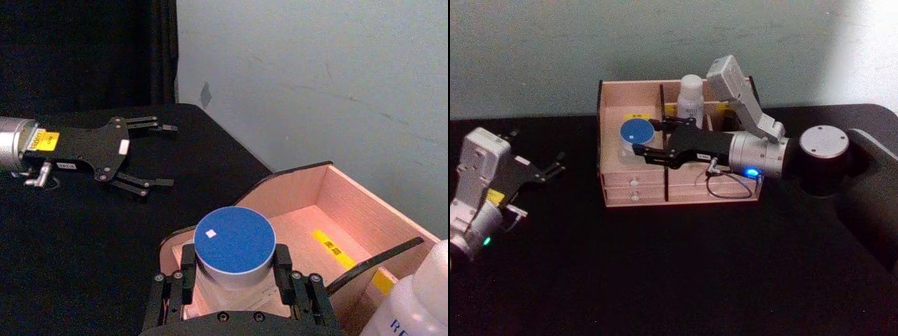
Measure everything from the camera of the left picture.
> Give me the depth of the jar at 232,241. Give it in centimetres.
15.3 cm
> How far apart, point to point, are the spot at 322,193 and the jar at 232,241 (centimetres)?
18.5 cm
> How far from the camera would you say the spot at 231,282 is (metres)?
0.145 m
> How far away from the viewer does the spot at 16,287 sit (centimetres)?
29.2 cm
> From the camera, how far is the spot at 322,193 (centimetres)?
30.4 cm
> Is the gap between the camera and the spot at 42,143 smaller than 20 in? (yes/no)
Yes
